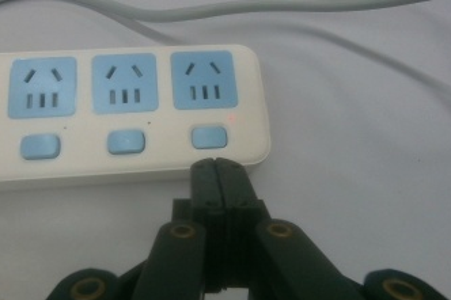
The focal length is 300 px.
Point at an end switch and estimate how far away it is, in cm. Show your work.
Position in the image: (209, 137)
Opposite edges: (192, 137), (226, 137)
Size in the image = 226 - 192 = 34 px
Physical size ~ 1.7 cm
Distance = focal length * physical size / size in the image = 300 * 1.7 / 34 = 15.0 cm
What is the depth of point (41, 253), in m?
0.160
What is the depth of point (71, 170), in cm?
14.3
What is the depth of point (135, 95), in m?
0.153
